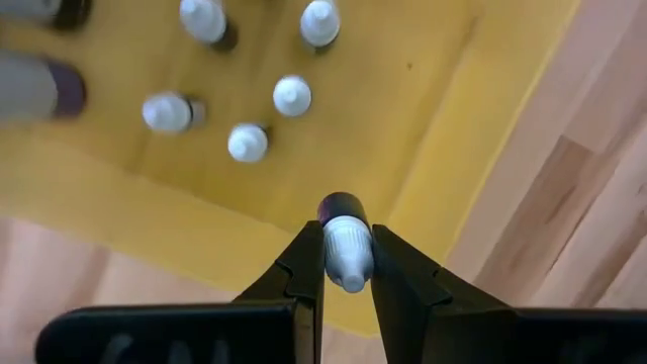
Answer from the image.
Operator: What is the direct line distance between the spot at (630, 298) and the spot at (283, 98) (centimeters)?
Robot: 26.6 cm
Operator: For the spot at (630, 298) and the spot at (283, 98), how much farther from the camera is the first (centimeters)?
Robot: 7.8 cm
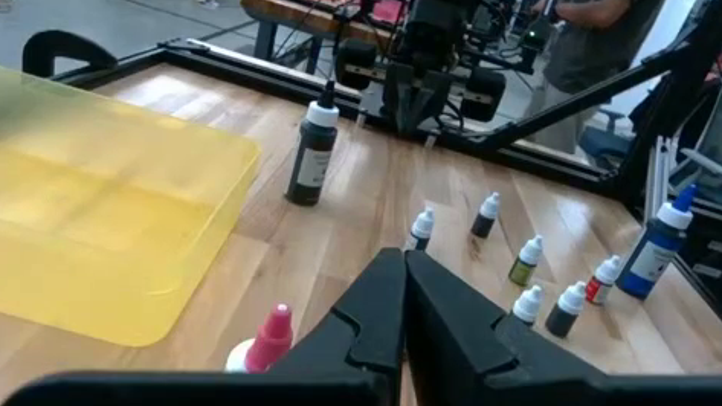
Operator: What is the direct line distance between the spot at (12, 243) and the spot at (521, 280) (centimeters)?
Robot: 37.8 cm
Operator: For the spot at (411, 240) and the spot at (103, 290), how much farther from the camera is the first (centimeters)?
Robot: 17.6 cm
